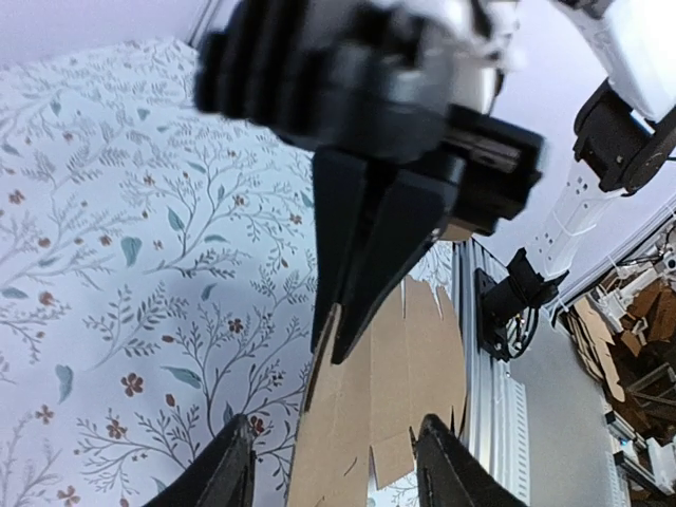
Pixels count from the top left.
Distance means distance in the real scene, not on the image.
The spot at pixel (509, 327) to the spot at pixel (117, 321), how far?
57.4 cm

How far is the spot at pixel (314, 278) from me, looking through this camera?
39.1 cm

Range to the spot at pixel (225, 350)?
27.6 cm

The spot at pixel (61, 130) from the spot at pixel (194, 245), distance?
21.3 cm

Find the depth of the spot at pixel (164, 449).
19.6 cm

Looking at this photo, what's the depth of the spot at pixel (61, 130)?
30.6 cm

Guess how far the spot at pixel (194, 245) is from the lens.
32.6 cm

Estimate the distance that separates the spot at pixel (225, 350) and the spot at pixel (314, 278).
14.2 cm

